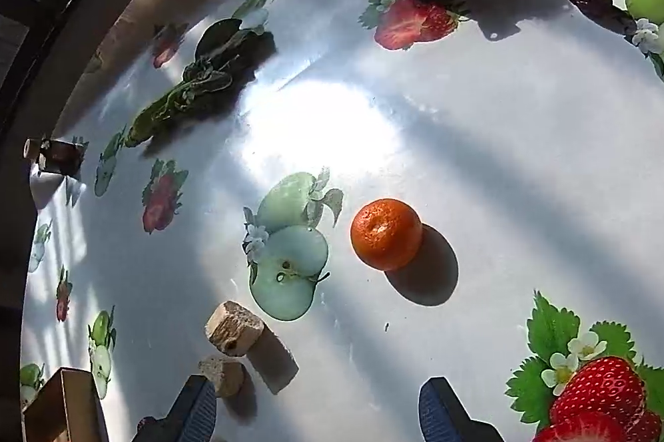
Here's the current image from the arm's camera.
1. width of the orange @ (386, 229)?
3.3 cm
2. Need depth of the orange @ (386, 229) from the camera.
17.7 cm
